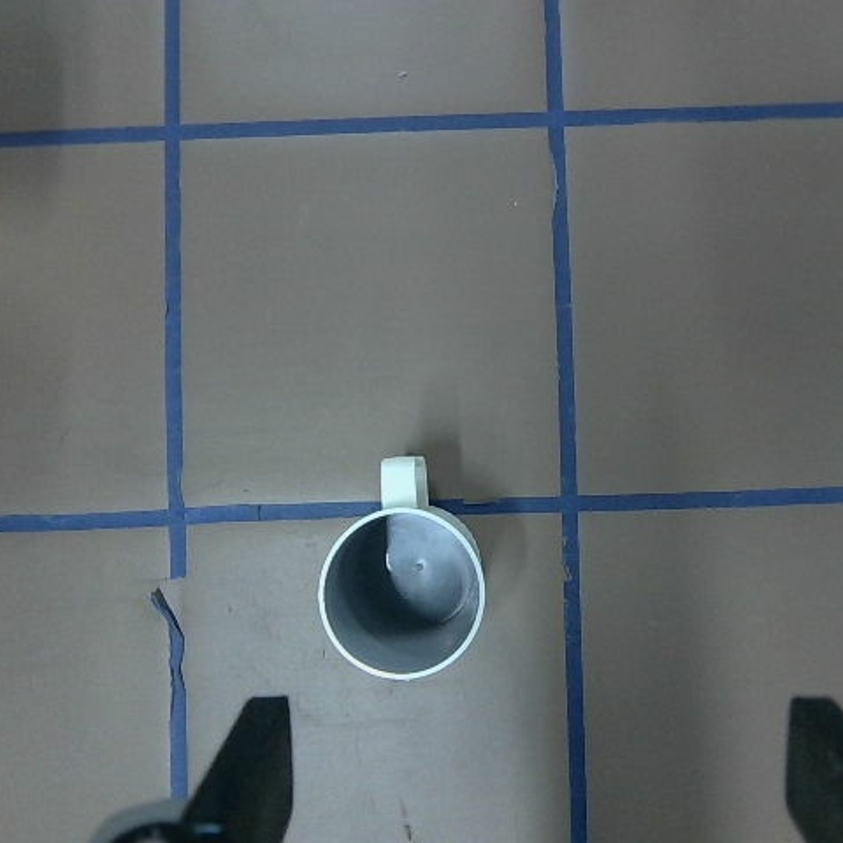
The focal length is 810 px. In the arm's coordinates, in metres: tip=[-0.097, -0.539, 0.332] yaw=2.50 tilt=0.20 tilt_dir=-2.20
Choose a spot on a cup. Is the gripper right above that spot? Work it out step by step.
Cup: at (401, 592)
Spot straight below the gripper: (499, 567)
Gap right in the image: about -0.061 m
Gap up in the image: about -0.014 m
Image right, in the arm's axes = (cos(yaw), sin(yaw)) = (cos(2.50), sin(2.50)) = (-0.801, 0.598)
Image up, in the arm's axes = (-sin(yaw), cos(yaw)) = (-0.598, -0.801)
Move = gap right * image right + gap up * image up = -0.061 * (-0.801, 0.598) + (-0.014) * (-0.598, -0.801) = (0.057, -0.025) m
Target = tip + move = (-0.097, -0.539) + (0.057, -0.025) = (-0.040, -0.564) m
Length of the move = sqrt(0.057^2 + (-0.025)^2) = 0.062 m
Lined up (within 0.02 m)? 0.062 >= 0.02, so no
